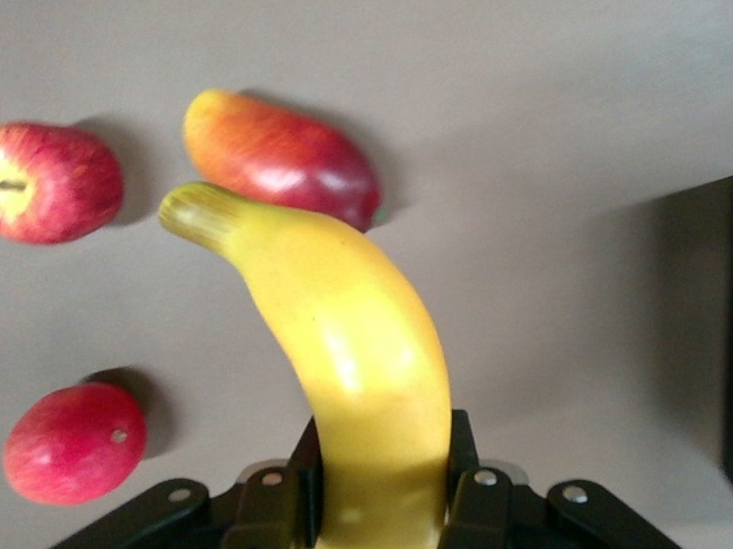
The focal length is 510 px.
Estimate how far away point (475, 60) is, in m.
0.303
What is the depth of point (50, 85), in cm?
31.6
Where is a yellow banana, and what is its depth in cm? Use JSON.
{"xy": [352, 350], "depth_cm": 12.2}
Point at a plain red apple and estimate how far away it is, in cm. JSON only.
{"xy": [72, 441], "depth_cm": 31.0}
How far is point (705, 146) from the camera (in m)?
0.310
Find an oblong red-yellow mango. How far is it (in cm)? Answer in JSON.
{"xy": [280, 161], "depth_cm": 26.6}
